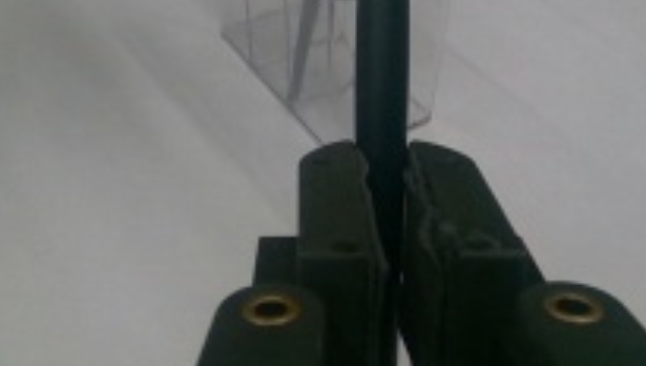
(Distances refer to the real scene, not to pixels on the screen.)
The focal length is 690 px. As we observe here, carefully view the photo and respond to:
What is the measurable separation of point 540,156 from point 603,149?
0.105 feet

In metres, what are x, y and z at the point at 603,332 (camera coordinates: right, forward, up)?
(0.027, 0.066, -0.014)

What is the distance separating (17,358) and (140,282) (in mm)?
51

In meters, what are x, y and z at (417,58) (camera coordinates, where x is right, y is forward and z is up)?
(0.042, 0.305, 0.056)

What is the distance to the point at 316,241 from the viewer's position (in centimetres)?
7.5

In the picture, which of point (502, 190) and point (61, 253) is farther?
point (502, 190)

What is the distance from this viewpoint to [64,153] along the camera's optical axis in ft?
1.06

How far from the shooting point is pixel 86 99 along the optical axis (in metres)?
0.35

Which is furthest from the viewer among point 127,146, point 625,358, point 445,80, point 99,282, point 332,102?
point 445,80

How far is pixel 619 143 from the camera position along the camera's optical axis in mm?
331

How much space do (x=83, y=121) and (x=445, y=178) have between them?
11.24 inches

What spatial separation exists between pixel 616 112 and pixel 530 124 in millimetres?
47

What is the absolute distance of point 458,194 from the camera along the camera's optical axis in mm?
84

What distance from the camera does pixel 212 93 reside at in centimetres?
35.4

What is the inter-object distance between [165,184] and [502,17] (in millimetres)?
226

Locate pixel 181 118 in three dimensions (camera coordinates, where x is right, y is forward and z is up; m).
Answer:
(-0.071, 0.341, 0.032)

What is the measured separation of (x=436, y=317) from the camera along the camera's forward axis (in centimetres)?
7.6

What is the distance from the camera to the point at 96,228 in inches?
11.48

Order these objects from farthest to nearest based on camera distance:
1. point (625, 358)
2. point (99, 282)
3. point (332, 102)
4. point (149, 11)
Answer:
point (149, 11)
point (332, 102)
point (99, 282)
point (625, 358)

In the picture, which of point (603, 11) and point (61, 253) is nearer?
point (61, 253)

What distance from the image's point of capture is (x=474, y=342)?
0.08m

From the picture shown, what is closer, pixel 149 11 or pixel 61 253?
pixel 61 253

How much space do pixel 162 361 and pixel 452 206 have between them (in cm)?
19.3
